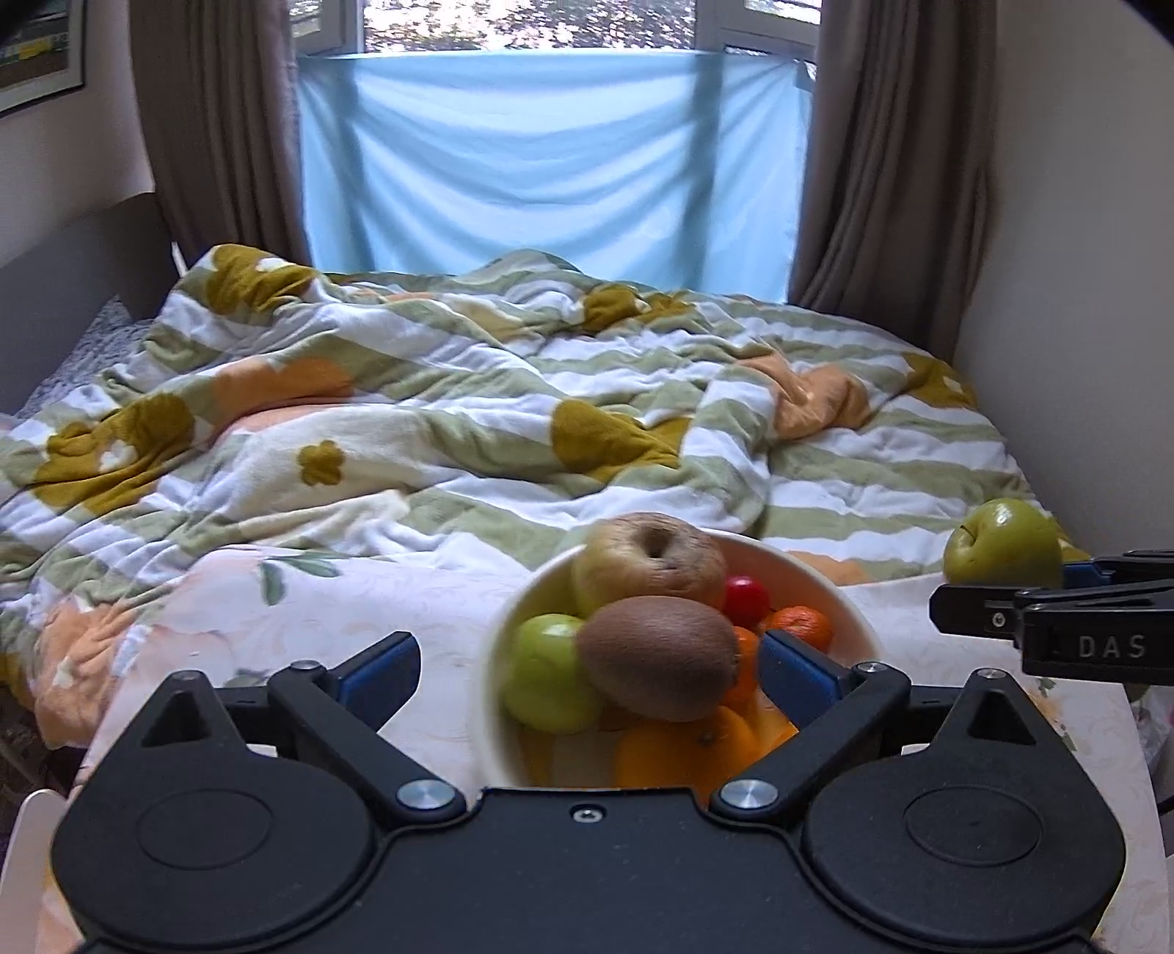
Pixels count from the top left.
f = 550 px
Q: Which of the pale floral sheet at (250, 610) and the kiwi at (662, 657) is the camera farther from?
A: The pale floral sheet is more distant.
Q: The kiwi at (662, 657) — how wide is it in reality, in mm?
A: Just about 57mm.
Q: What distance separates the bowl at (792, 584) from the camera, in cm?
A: Somewhere near 27.8cm.
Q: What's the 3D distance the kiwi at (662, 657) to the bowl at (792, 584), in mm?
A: roughly 130mm
